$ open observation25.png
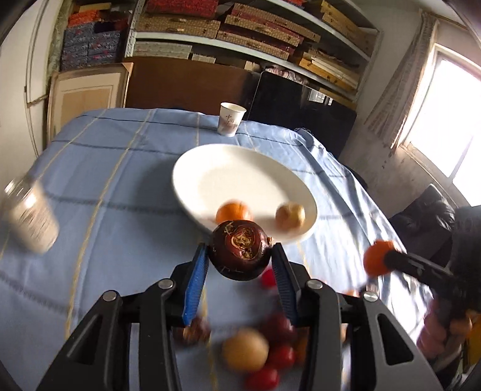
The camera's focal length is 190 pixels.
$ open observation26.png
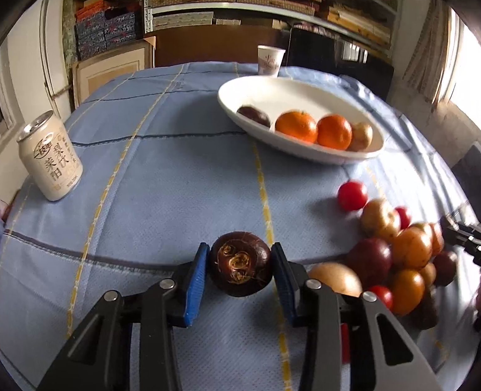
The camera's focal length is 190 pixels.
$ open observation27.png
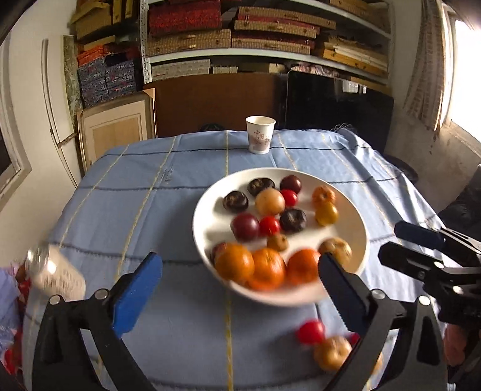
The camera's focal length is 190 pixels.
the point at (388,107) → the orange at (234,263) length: 172.3 centimetres
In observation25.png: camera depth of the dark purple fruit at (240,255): 11.2 centimetres
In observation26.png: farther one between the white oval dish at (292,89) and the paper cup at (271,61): the paper cup
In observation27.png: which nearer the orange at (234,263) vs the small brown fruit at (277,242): the orange
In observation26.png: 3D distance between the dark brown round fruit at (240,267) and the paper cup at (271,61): 49.0 centimetres
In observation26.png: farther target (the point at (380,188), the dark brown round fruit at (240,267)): the point at (380,188)
